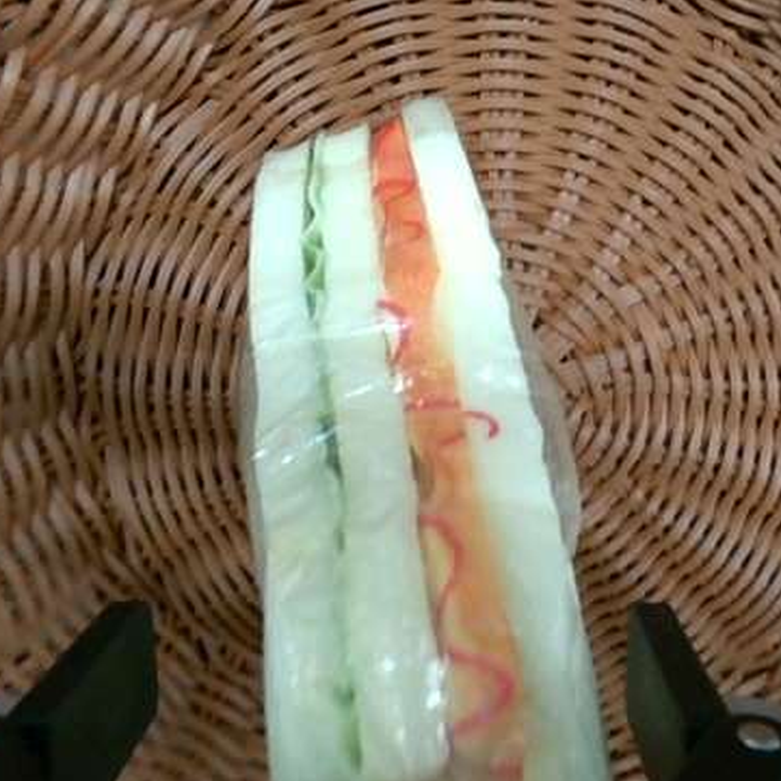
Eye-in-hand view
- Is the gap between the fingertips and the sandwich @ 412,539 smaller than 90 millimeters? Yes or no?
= yes
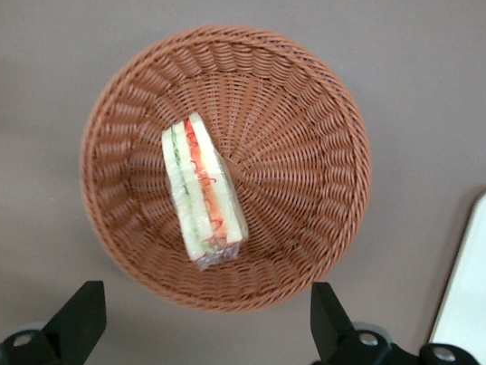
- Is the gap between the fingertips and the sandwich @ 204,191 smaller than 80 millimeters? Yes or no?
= no
